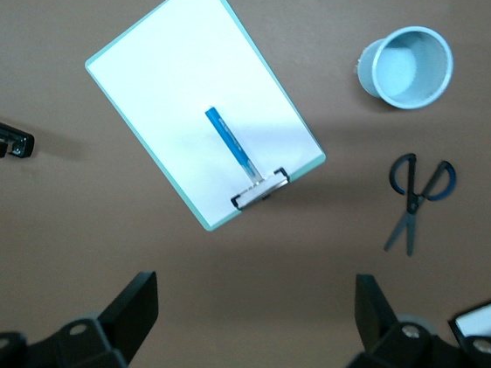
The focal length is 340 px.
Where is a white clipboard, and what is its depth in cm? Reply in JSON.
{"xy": [197, 93], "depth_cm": 48.7}
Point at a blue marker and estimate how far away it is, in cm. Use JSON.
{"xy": [231, 145], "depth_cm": 49.0}
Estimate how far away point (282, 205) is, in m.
0.524
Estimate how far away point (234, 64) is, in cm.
47.6
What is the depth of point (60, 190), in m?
0.530
